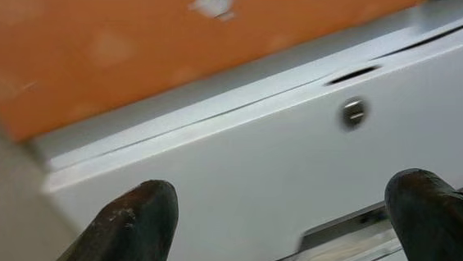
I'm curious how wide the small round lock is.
0.7 inches
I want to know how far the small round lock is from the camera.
9.0 inches
